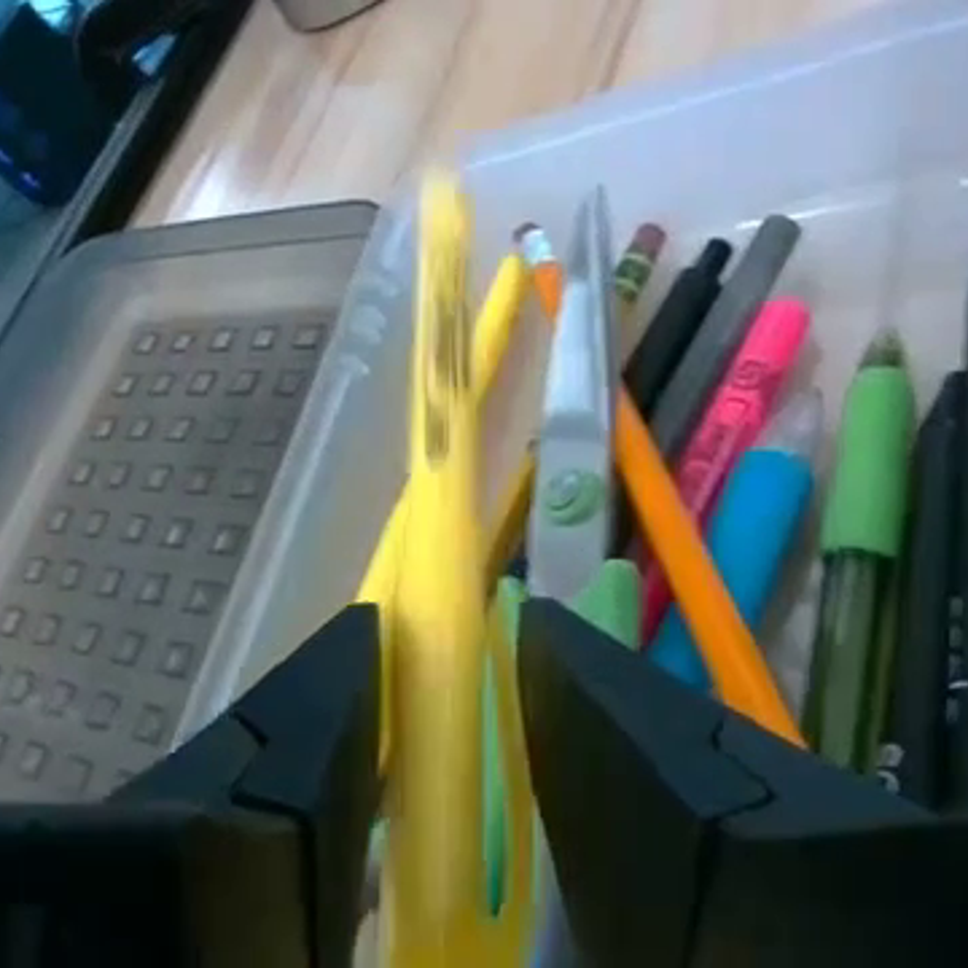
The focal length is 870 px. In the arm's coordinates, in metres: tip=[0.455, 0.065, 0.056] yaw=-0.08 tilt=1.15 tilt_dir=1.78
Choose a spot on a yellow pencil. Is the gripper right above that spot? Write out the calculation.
Yellow pencil: at (436, 568)
Going straight down, the gripper lands at: (455, 644)
Offset right in the picture ≈ 0.000 m
Offset up in the picture ≈ 0.008 m
Picture right, in the arm's axes = (cos(yaw), sin(yaw)) = (cos(-0.08), sin(-0.08)) = (0.997, -0.080)
Picture up, in the arm's axes = (-sin(yaw), cos(yaw)) = (0.080, 0.997)
Move = offset right × picture right + offset up × picture up = 0.000 × (0.997, -0.080) + 0.008 × (0.080, 0.997) = (0.001, 0.008) m
Target = tip + move = (0.455, 0.065) + (0.001, 0.008) = (0.456, 0.073) m
Length of the move = √(0.001² + 0.008²) = 0.008 m
Lined up (within 0.02 m)? 0.008 < 0.02, so yes
